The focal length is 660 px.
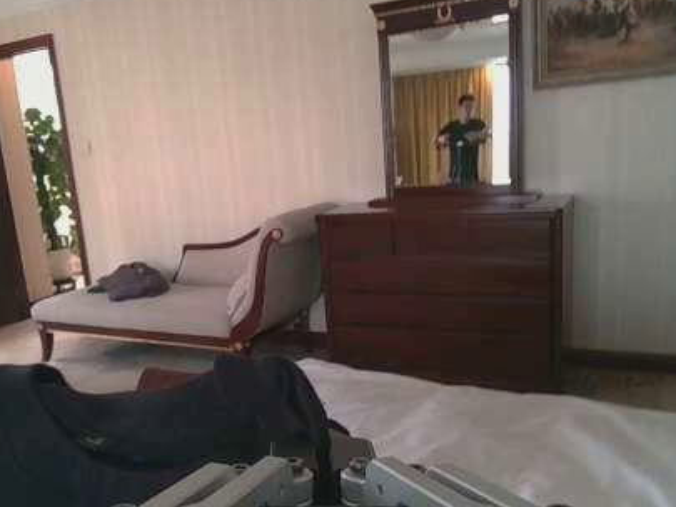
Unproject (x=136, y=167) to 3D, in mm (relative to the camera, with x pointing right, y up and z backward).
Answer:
(-1284, 544, -4112)

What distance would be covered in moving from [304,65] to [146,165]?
124.0 centimetres

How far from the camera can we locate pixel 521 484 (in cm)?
114.0

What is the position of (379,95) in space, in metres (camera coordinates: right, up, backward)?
(0.202, 0.791, -3.397)

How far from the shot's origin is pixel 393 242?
10.001 feet

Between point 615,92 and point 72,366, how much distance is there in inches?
122.92

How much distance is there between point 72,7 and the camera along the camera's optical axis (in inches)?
160.68

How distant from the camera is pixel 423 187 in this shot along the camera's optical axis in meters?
3.38

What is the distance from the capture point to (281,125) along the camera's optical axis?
365.8cm

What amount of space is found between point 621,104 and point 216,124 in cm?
210.9

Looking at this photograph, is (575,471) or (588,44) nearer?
(575,471)

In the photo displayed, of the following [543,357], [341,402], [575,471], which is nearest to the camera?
[575,471]

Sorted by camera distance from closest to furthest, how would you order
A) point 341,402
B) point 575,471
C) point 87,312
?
point 575,471 → point 341,402 → point 87,312

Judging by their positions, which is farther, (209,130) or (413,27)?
(209,130)

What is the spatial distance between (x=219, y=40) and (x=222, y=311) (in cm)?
153.8

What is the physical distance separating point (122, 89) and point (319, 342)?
2.00 meters

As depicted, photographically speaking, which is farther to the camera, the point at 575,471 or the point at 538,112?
the point at 538,112

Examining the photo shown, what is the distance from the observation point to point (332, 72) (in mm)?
3480

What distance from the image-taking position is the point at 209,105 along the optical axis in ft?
12.51

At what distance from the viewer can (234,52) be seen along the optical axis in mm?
3687

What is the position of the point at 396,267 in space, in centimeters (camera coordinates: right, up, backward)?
(26.3, -7.0, -306.1)

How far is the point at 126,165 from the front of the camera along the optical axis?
4140 millimetres

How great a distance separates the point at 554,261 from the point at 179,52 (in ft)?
7.92
